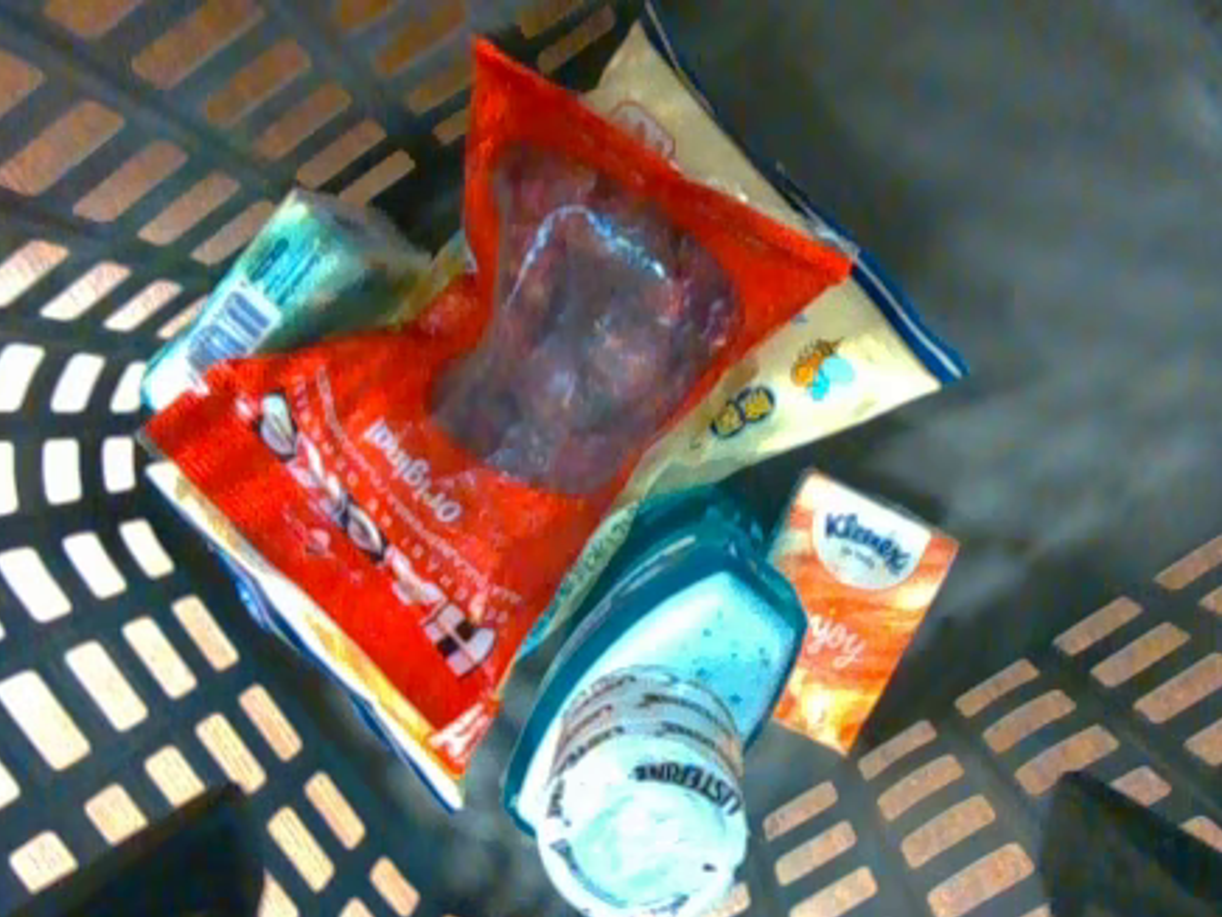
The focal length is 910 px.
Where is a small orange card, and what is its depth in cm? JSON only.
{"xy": [864, 562], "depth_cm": 27.2}
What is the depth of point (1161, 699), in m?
0.234
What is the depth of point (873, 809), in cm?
26.5
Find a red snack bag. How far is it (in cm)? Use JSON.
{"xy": [410, 452], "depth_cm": 21.2}
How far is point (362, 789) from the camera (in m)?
0.307
